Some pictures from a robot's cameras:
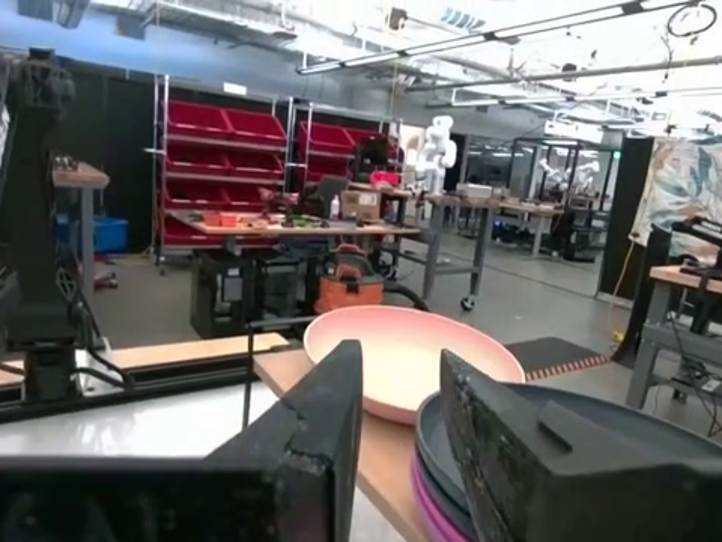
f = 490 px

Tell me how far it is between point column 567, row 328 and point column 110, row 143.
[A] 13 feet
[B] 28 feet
[A]
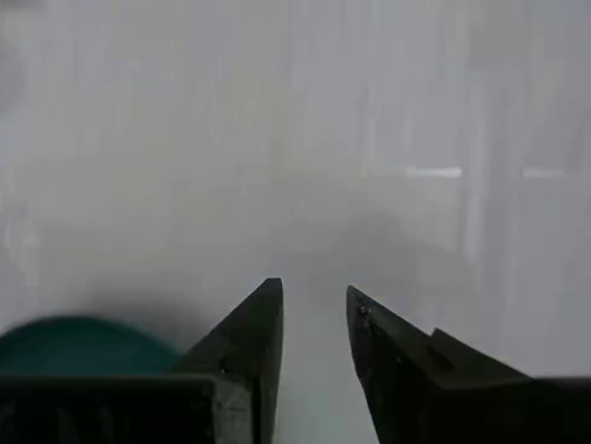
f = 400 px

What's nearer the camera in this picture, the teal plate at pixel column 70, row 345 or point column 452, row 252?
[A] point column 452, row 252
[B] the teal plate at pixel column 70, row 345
[A]
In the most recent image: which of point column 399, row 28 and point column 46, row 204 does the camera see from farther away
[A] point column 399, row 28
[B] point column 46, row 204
[B]
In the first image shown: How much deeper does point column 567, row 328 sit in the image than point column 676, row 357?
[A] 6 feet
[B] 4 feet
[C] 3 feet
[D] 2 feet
[B]
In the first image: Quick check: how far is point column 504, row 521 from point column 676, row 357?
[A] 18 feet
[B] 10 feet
[B]
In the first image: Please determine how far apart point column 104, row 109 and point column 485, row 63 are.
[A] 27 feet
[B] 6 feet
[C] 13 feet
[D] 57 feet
[C]
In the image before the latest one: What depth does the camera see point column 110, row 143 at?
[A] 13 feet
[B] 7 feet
[A]
